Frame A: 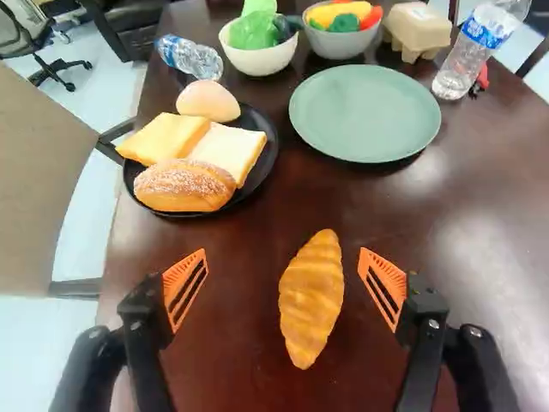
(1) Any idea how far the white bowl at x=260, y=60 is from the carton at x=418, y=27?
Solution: 317 millimeters
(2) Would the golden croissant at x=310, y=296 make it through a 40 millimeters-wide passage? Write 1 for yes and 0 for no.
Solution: 0
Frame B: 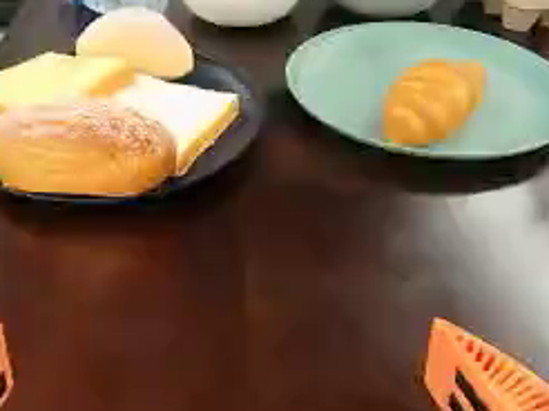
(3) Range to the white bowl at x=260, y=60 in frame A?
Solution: 402 millimeters
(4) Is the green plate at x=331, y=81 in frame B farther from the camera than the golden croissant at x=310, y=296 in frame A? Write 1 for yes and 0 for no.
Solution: 1
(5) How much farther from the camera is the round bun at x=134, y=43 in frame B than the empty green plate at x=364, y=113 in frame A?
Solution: 121 millimeters
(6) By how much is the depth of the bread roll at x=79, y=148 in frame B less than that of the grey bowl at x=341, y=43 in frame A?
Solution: 70 millimeters
